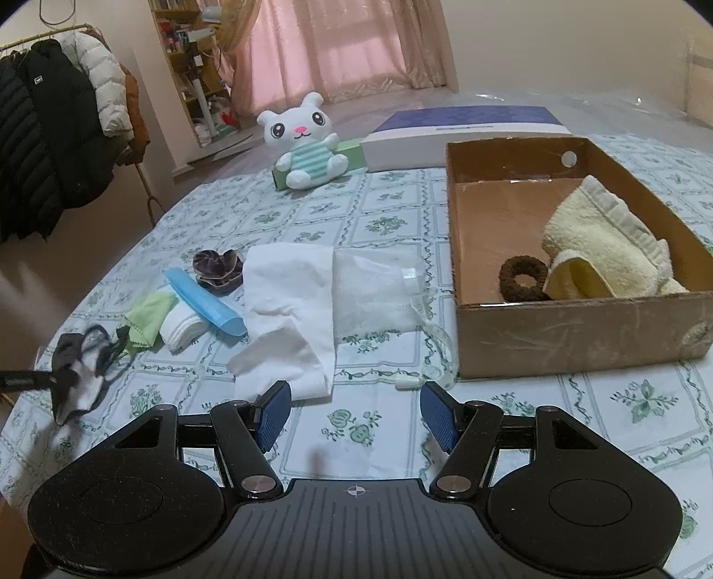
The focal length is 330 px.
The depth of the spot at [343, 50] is sixty-two inches.
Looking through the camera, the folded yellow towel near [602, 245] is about seven inches away.
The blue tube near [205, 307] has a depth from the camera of twelve inches.
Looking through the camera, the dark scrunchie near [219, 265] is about fourteen inches away.
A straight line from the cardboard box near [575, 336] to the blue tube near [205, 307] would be twelve inches long.
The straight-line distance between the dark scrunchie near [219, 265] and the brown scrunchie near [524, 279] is twelve inches.
